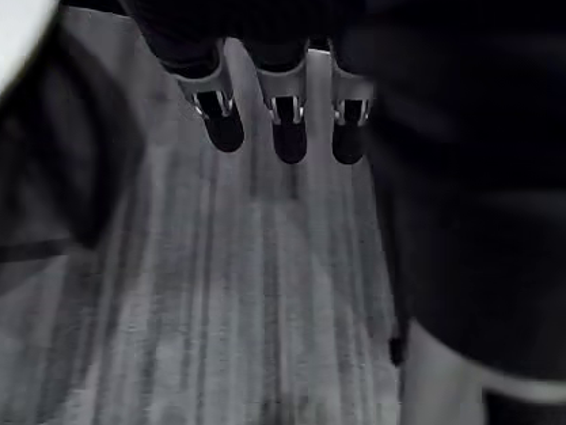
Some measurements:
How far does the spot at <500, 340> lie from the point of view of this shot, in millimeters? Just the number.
66
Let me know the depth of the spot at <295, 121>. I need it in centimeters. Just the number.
19.3
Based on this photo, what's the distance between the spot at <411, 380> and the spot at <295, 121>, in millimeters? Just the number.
137
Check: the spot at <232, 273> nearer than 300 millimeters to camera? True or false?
False
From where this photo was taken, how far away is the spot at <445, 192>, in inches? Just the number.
2.4
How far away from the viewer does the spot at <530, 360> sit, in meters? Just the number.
0.065
